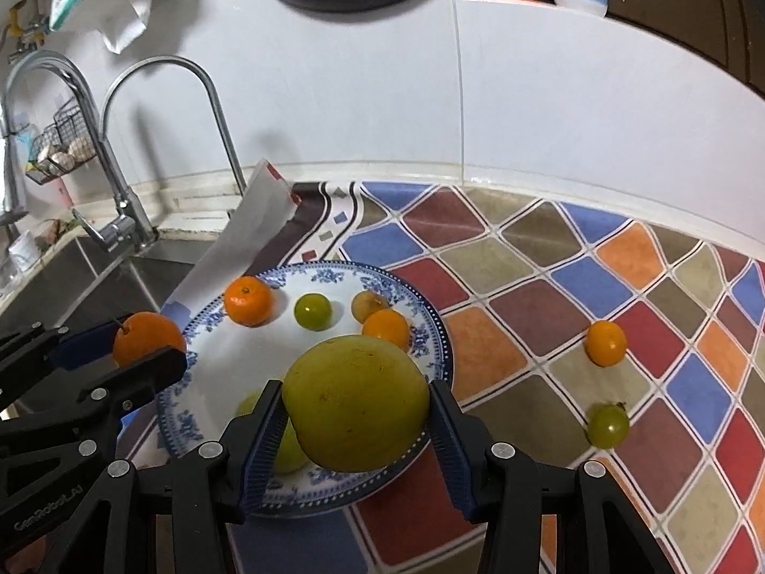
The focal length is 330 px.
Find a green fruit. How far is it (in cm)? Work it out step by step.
Location: (314, 312)
Edges: (294, 312), (331, 312)
Size in pixels = 331 - 294 = 37 px
Real size ~ 2.9 cm
Depth = focal length * real size / size in pixels = 330 * 2.9 / 37 = 25.9 cm
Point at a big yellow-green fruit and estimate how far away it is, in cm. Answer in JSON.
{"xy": [355, 396], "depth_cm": 9.1}
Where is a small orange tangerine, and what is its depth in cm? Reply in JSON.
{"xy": [605, 344], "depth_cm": 18.0}
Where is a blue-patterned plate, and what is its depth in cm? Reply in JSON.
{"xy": [231, 358], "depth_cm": 24.3}
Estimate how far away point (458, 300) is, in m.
0.262
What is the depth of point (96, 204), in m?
0.630
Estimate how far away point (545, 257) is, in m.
0.285
